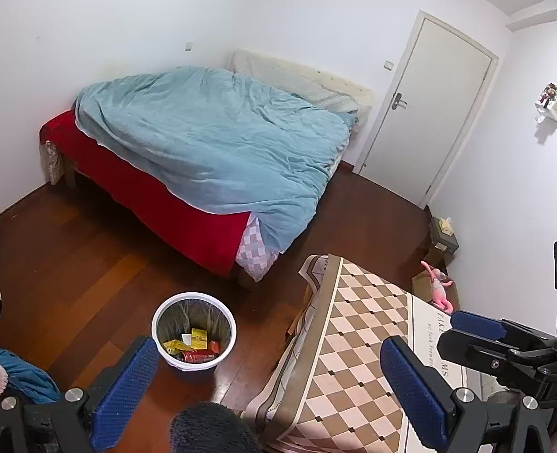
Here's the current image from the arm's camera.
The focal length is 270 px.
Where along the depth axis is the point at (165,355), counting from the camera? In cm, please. 61.9
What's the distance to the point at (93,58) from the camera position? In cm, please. 116.0
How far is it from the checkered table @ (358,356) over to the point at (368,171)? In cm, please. 258.3
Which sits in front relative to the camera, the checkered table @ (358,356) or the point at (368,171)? checkered table @ (358,356)
